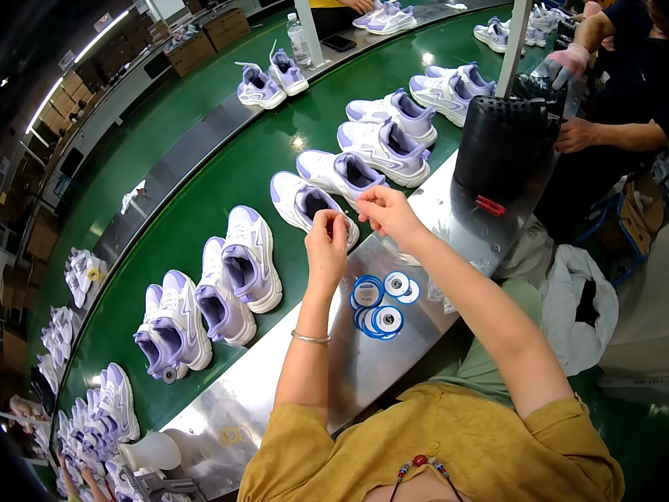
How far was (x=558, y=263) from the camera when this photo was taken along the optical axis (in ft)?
2.67

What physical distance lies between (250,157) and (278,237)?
281mm

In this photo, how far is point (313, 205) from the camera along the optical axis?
1.642 feet

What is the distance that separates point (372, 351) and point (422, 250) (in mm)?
215

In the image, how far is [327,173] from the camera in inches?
20.42

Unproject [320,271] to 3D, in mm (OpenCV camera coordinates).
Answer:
(-19, 29, 362)

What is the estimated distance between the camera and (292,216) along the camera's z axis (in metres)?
0.55

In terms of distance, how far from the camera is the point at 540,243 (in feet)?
2.87

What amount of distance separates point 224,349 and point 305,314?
0.930ft

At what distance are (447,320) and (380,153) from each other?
363 millimetres

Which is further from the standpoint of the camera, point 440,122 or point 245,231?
point 440,122

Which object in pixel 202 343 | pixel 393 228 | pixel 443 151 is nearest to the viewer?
pixel 393 228

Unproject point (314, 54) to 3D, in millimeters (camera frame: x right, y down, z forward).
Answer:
(-81, -694, 717)

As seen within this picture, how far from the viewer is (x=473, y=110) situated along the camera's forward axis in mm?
355

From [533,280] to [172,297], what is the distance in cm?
132.1

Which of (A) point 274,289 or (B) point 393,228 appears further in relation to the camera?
(A) point 274,289

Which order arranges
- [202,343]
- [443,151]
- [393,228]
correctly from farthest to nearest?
[443,151] > [202,343] > [393,228]

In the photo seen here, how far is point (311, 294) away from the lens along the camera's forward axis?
0.37 meters

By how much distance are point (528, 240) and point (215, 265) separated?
112.0 centimetres

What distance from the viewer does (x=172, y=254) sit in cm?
63.6

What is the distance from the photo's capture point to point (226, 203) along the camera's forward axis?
65.3 centimetres

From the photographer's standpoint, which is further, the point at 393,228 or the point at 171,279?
the point at 171,279

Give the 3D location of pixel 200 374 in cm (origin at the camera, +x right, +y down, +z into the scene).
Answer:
(-32.3, 29.8, 50.6)
